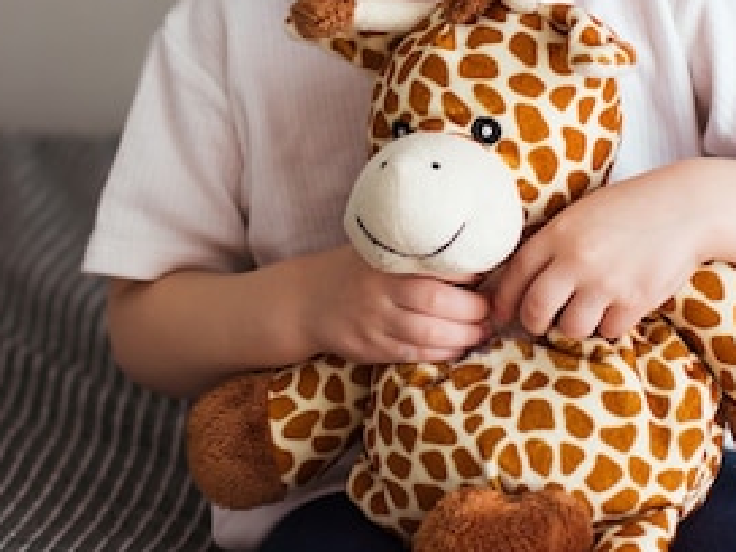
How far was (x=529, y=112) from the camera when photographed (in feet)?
3.19

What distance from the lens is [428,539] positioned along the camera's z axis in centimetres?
97

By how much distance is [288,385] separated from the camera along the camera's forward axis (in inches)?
41.8

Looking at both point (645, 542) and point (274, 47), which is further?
point (274, 47)

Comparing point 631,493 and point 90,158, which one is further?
point 90,158

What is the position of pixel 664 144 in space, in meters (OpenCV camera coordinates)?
(0.16, -0.07, 1.12)

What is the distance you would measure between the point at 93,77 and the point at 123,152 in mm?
752

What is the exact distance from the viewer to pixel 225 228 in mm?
1168

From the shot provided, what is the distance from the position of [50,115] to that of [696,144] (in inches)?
36.7

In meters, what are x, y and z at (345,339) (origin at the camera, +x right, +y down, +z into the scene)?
(-0.01, 0.03, 1.03)

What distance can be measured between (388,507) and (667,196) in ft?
0.68

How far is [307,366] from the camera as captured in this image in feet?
3.49

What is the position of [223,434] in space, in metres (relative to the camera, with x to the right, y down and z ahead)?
(-0.07, 0.08, 1.07)

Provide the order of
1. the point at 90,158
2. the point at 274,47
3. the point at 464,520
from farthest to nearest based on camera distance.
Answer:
the point at 90,158, the point at 274,47, the point at 464,520

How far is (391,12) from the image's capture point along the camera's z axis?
40.1 inches

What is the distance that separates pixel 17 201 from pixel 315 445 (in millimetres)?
674

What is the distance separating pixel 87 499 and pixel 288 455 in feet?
0.84

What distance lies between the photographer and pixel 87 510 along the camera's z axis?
1258mm

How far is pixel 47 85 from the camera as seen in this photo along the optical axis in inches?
75.6

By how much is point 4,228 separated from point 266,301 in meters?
0.60

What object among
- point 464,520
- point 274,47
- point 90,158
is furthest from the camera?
point 90,158

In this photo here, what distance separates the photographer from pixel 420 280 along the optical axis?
1.00 m

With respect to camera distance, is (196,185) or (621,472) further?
(196,185)
